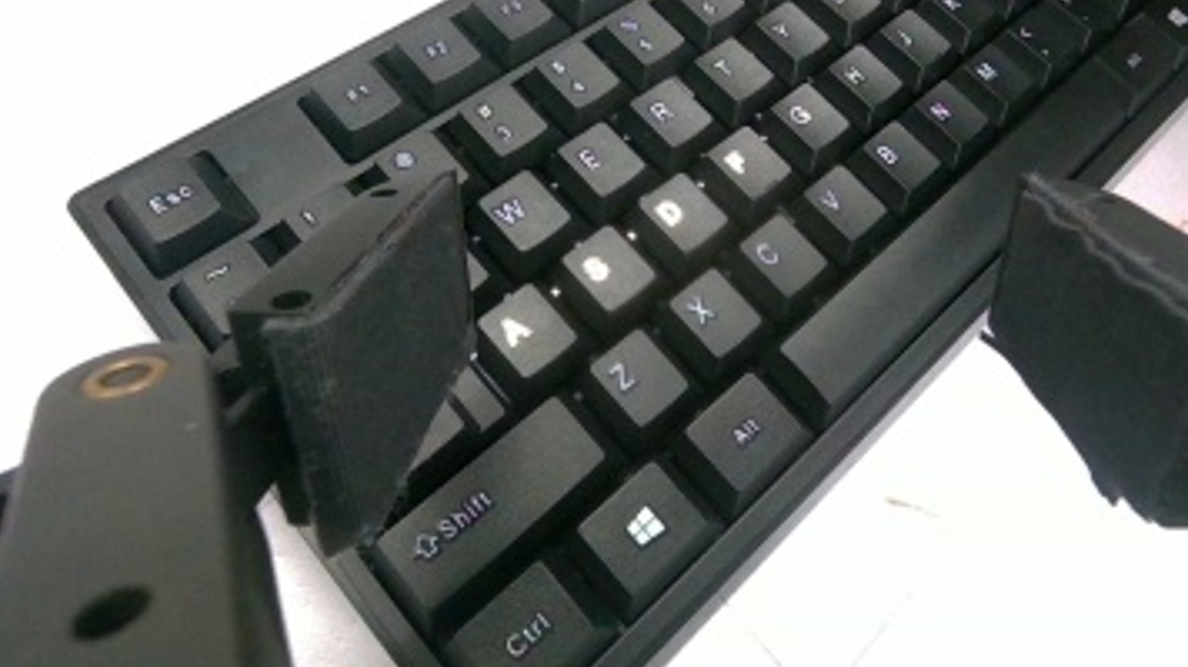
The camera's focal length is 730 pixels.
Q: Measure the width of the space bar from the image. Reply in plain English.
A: Looks like 0.6 inches.
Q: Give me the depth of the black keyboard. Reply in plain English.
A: About 6.0 inches from the camera.
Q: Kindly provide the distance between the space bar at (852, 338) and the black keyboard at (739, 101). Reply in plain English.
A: That's roughly 2.2 inches.
